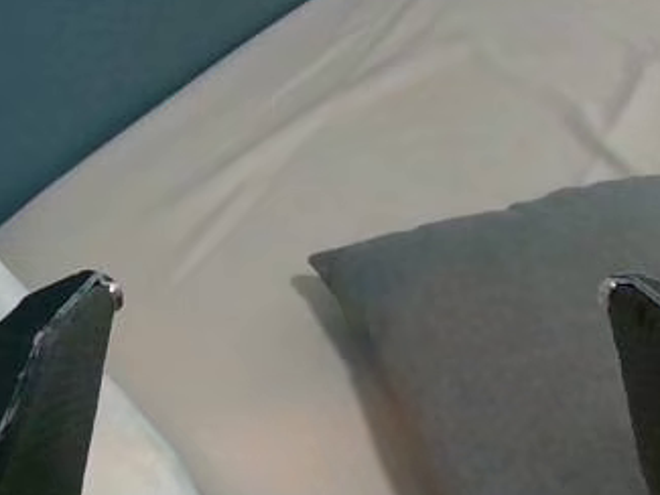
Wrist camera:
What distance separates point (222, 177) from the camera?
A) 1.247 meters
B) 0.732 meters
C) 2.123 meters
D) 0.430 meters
B)
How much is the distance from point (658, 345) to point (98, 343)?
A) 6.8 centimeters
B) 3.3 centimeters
A)
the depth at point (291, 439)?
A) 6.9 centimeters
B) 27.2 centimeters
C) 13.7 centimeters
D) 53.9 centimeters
D)
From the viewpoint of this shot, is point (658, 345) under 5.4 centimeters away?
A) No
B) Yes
A)
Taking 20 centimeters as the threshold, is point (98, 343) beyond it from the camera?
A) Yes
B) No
B)
